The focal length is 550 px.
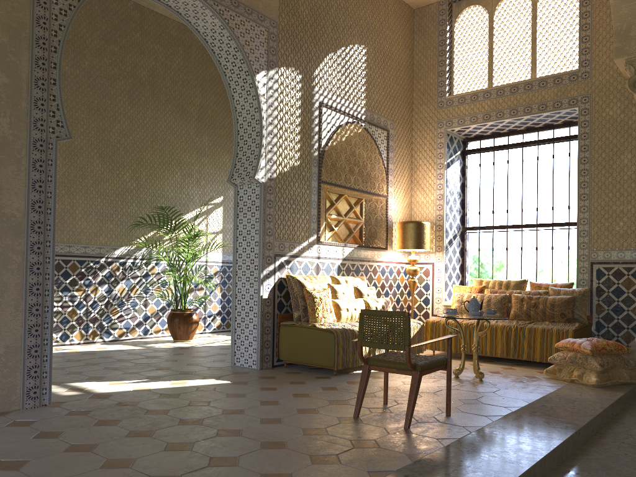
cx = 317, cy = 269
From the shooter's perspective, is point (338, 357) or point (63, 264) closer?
point (338, 357)

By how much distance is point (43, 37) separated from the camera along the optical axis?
6350 mm

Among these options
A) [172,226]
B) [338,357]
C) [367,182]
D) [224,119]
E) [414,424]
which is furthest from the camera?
[224,119]

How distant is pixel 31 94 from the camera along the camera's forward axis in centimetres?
625

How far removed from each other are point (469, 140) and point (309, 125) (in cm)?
490

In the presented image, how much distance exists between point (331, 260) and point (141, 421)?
5.56 m

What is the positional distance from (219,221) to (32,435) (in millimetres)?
10262

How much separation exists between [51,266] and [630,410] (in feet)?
25.1

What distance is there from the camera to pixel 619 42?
934 cm

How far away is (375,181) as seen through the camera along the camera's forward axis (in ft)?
38.8

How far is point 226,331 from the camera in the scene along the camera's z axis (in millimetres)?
15249

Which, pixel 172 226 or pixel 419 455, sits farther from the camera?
pixel 172 226

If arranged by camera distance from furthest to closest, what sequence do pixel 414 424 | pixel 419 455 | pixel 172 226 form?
pixel 172 226 > pixel 414 424 > pixel 419 455

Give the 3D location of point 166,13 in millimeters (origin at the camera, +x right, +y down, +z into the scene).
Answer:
(-3727, -6290, 13552)

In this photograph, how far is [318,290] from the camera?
30.7 feet

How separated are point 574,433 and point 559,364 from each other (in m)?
3.35

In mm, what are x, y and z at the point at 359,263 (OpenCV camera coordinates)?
(867, -128, 11372)

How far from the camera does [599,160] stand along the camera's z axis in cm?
1052

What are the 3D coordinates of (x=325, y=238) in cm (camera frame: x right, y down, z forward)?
(15, -60, 1088)

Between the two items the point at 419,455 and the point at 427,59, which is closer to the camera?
the point at 419,455

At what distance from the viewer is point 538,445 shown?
5213 millimetres

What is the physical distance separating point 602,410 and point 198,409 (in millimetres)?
4857

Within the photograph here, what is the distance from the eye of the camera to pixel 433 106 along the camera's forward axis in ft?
41.8
